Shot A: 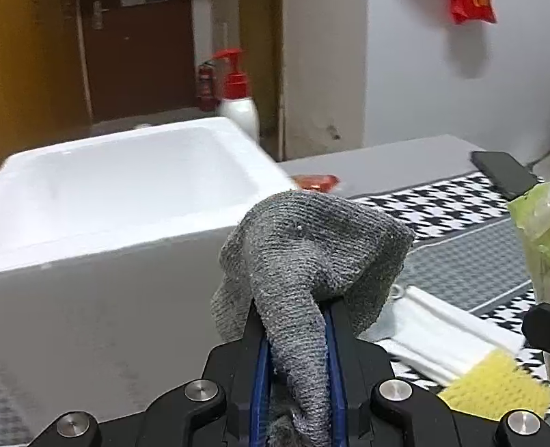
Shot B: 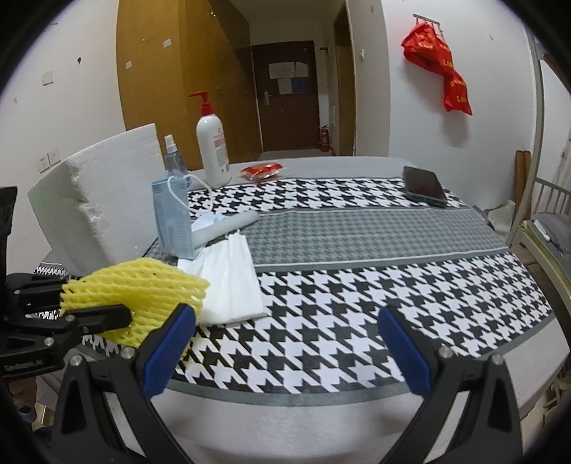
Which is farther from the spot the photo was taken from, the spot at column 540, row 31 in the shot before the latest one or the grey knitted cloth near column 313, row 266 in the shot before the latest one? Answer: spot at column 540, row 31 in the shot before the latest one
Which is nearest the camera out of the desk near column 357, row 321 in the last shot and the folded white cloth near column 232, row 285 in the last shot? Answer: desk
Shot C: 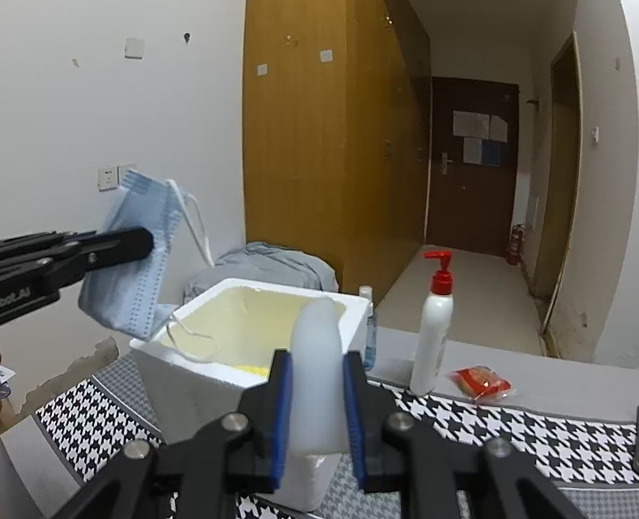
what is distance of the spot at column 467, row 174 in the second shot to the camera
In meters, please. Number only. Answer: 1.14
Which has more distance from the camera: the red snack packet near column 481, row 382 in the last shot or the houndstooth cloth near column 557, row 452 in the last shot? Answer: red snack packet
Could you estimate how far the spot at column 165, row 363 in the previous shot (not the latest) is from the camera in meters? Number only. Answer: 0.07
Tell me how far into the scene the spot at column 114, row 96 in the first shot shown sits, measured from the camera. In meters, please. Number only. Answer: 3.59
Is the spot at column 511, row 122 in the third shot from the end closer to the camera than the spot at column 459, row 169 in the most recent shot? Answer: Yes
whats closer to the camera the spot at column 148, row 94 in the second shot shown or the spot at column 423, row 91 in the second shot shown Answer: spot at column 423, row 91 in the second shot shown
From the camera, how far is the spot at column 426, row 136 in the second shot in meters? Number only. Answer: 1.06
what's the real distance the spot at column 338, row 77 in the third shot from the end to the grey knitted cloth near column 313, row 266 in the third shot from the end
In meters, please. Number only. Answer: 1.69
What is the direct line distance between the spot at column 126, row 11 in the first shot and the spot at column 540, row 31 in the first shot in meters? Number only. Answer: 3.27
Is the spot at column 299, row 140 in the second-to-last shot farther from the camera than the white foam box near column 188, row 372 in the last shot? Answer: Yes
